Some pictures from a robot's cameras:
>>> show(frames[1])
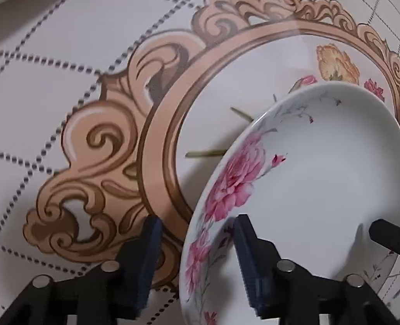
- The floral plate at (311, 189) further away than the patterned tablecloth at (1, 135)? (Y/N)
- Y
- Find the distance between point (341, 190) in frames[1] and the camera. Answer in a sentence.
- That's 14.6 cm.
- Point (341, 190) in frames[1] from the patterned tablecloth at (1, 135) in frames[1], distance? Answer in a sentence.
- It comes to 22.2 cm.
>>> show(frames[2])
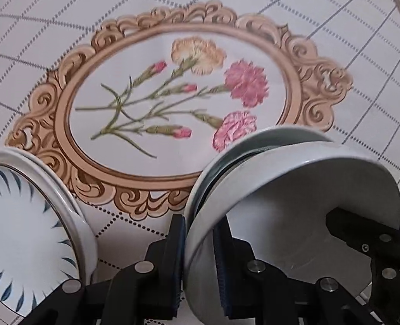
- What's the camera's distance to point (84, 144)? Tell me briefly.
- 21.8 cm, roughly.
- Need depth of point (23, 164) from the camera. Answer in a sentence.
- Point (23, 164) sits about 17.1 cm away.
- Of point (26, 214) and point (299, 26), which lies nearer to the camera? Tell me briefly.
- Closer: point (26, 214)
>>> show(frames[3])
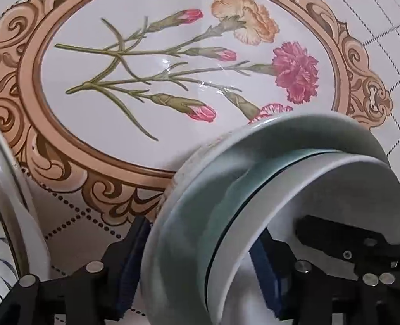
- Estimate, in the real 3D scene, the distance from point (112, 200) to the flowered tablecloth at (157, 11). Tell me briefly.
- Roughly 13.1 cm in a straight line.
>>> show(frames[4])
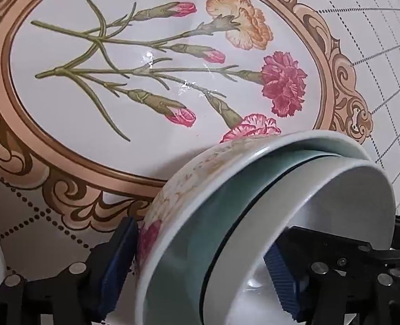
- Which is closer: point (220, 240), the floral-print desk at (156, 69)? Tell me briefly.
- Going with point (220, 240).
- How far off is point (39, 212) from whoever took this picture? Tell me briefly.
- Estimated at 11.8 cm.
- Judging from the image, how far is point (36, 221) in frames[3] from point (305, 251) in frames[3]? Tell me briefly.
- Approximately 16.9 cm.
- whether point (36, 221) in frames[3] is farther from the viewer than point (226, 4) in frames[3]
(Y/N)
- N
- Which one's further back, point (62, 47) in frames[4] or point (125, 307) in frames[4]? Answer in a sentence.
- Point (125, 307) in frames[4] is further away.
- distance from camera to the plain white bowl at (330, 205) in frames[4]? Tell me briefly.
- Roughly 12.8 cm.
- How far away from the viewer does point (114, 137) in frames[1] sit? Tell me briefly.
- Roughly 11.5 cm.
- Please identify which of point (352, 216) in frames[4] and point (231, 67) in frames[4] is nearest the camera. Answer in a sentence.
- Point (352, 216) in frames[4] is closer.
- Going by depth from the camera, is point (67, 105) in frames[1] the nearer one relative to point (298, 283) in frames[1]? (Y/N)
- N
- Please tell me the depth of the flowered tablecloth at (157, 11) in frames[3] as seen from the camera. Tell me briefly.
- Roughly 13.6 cm from the viewpoint.
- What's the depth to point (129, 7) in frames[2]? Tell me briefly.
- Roughly 21.1 cm.
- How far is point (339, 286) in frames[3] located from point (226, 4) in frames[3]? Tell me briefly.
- Somewhere around 17.8 cm.
